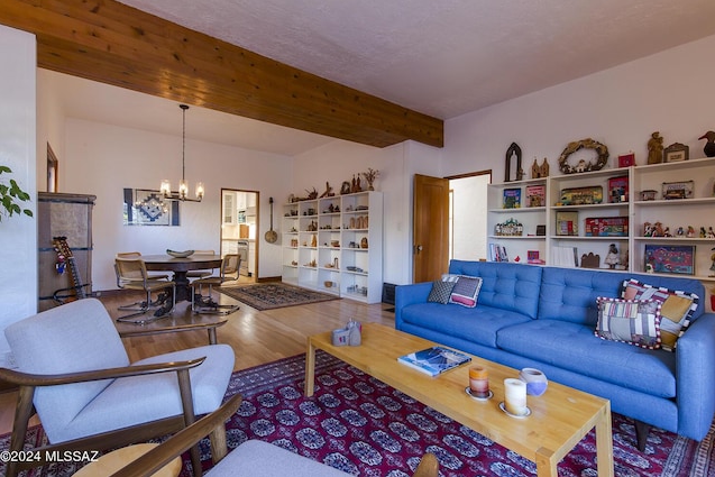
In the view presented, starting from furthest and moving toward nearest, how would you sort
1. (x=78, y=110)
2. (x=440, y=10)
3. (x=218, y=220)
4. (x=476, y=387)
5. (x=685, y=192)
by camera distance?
(x=218, y=220) > (x=78, y=110) > (x=685, y=192) > (x=440, y=10) > (x=476, y=387)

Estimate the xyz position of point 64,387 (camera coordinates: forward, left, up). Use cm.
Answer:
(131, 115, -58)

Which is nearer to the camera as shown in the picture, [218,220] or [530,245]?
[530,245]

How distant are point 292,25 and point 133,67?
1.41m

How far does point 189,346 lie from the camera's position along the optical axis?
10.7 ft

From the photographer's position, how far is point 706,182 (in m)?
3.14

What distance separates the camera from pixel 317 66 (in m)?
3.63

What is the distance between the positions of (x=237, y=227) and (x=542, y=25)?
27.6 ft

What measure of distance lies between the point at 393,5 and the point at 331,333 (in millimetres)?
2541

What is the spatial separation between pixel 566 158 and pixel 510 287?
202 centimetres

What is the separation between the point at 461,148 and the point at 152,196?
18.8 ft

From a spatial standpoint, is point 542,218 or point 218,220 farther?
point 218,220

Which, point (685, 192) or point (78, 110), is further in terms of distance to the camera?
point (78, 110)

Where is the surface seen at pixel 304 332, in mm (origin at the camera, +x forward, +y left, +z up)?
(3749, 593, -1057)

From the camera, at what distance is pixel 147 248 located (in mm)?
6366

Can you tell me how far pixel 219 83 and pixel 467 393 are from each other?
10.8 feet

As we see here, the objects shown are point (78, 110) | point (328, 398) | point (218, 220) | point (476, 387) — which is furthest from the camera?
point (218, 220)

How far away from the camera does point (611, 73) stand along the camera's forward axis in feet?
12.1

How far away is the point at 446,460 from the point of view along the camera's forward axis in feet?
5.41

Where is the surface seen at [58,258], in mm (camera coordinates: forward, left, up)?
(2982, 2669, -181)

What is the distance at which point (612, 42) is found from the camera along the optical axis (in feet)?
10.4

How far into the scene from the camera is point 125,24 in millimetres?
2676

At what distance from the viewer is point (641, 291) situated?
7.23 ft
